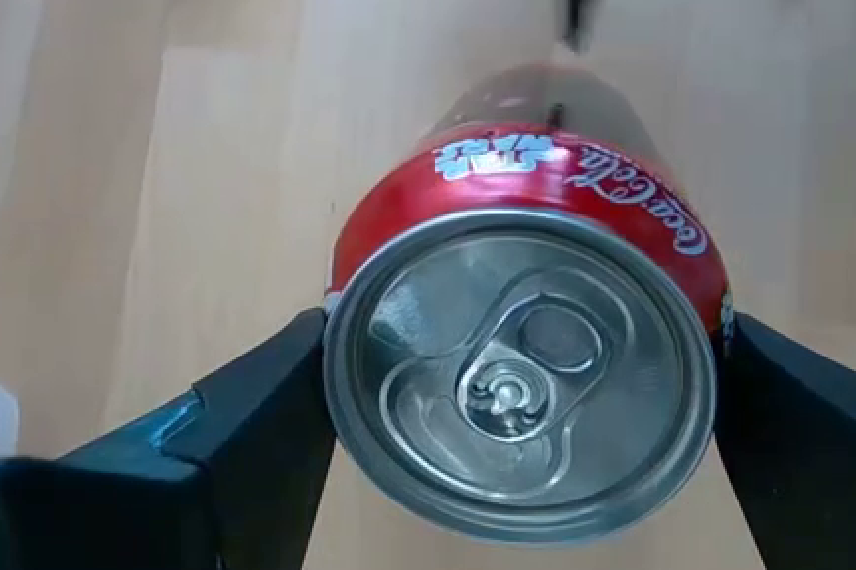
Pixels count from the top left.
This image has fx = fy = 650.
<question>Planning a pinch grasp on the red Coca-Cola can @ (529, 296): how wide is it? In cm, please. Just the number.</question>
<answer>6</answer>
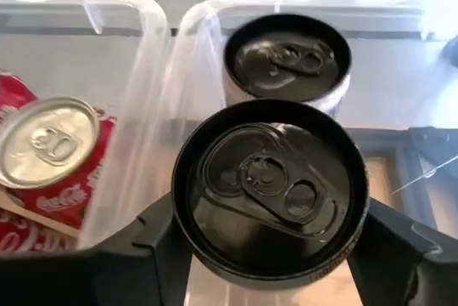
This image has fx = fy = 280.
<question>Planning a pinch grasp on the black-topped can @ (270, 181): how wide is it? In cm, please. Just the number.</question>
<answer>6</answer>
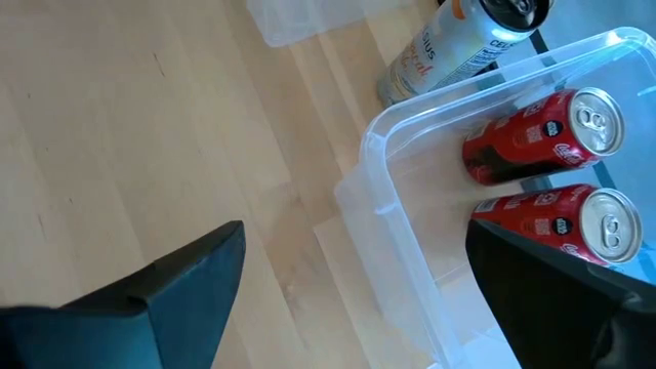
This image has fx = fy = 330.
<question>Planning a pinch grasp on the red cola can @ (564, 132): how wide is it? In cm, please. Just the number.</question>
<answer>6</answer>
